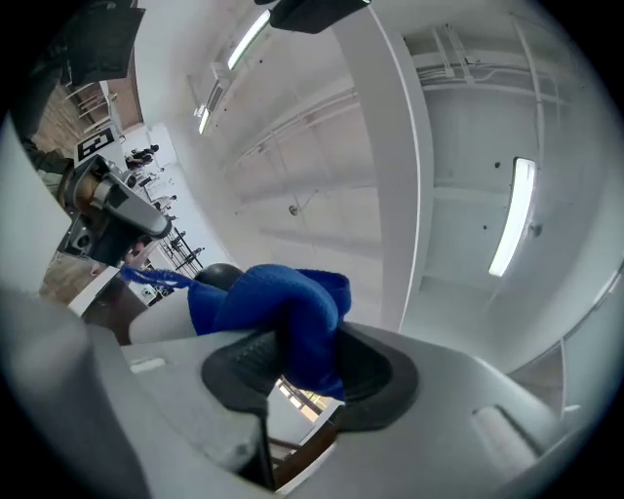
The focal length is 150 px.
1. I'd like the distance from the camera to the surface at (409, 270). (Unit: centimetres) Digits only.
87.7
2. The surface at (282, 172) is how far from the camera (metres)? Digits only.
3.175
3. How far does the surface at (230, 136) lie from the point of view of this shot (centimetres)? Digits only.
331.1
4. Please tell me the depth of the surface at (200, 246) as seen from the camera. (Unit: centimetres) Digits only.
559.4
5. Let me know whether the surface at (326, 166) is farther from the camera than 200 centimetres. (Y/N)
Y
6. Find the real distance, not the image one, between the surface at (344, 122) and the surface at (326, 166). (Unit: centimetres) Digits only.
82.6
